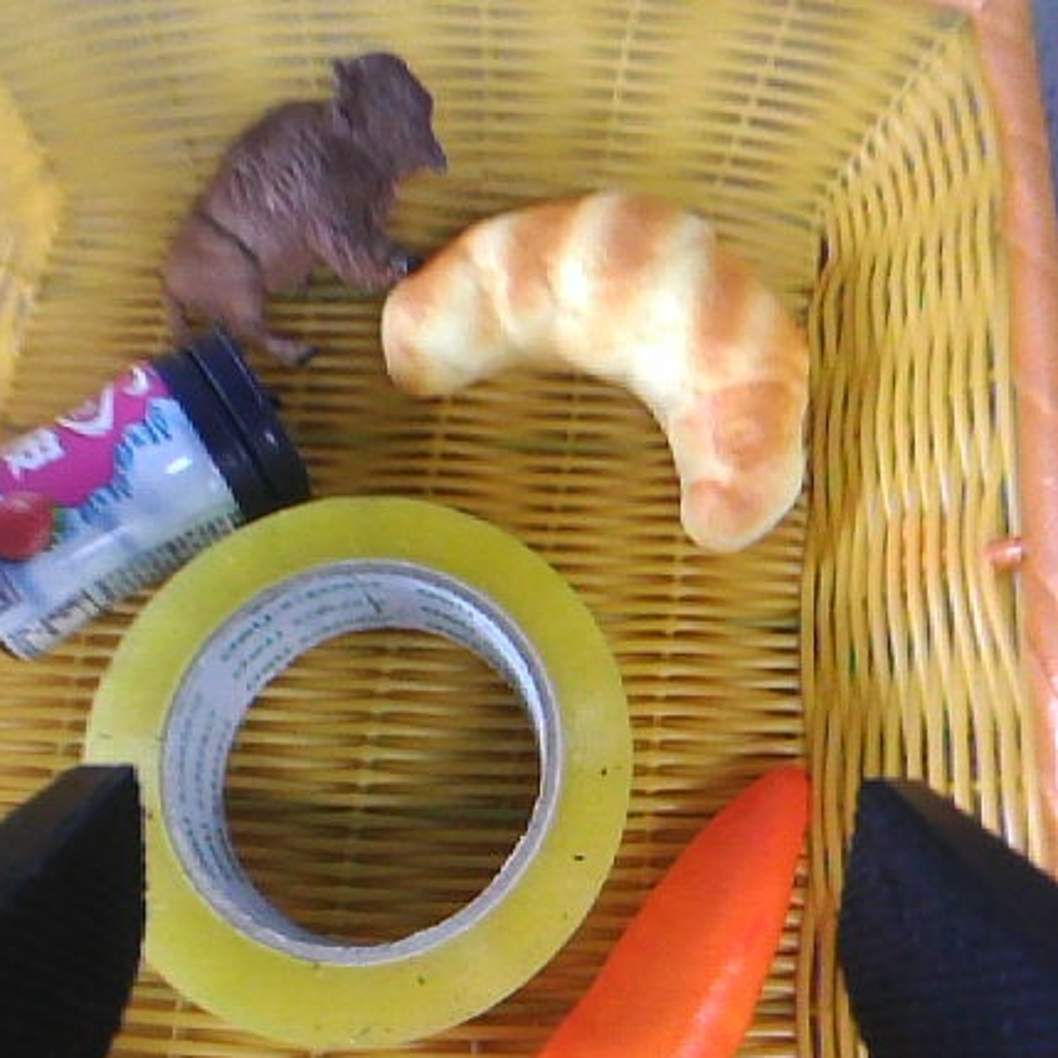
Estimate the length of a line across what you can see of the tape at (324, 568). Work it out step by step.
Actual size ≈ 11.2 cm
Edges: (290, 511), (449, 1028)
Size in the image = √((449 − 290)² + (1028 − 511)²) = 541 px
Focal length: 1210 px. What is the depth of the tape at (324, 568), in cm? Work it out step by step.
Distance = focal length × actual size / size in the image = 1210 × 11.2 / 541 = 25.0 cm
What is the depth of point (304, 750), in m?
0.299
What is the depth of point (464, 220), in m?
0.331
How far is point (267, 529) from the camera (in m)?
0.266
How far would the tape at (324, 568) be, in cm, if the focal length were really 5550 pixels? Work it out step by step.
Distance = focal length × actual size / size in the image = 5550 × 11.2 / 541 = 114.9 cm
